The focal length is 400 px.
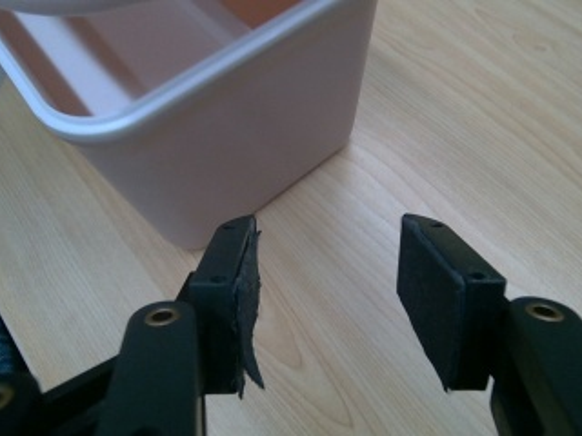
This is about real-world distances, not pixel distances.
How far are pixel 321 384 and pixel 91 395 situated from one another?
6.73 inches

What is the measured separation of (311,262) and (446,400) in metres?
0.10

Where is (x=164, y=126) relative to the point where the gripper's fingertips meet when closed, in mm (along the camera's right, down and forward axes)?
(-56, -39, 29)

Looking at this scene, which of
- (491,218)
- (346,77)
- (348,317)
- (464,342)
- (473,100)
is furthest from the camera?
(473,100)

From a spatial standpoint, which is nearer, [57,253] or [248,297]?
[248,297]

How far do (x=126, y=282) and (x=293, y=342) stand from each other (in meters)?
0.11

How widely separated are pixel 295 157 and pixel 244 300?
16.3cm

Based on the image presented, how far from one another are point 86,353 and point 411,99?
0.27m

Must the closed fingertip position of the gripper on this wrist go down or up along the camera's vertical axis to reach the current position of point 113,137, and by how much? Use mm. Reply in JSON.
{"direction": "up", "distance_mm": 33}

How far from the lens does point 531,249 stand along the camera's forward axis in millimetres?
241

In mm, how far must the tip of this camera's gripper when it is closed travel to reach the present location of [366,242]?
140

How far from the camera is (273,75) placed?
161 millimetres

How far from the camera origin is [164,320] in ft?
0.23

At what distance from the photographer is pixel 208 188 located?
0.20 meters

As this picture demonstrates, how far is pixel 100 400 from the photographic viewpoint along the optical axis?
64 mm

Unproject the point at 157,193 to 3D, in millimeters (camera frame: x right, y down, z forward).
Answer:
(-59, -11, 175)

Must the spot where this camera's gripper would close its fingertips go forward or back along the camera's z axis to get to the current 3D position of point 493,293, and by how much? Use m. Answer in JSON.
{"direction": "back", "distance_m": 0.043}

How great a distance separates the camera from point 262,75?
6.14 inches

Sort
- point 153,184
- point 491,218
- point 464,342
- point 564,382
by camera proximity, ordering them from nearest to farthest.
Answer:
1. point 564,382
2. point 464,342
3. point 153,184
4. point 491,218

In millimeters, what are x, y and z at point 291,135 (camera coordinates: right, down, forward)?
(1, -44, 210)

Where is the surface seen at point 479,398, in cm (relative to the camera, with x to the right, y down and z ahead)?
(10.1, 9.7, 20.8)

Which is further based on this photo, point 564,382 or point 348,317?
point 348,317

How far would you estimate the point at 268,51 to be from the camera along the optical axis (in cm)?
14.7

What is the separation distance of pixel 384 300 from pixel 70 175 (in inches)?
8.97

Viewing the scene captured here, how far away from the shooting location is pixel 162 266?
0.25 metres

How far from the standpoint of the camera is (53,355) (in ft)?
0.75
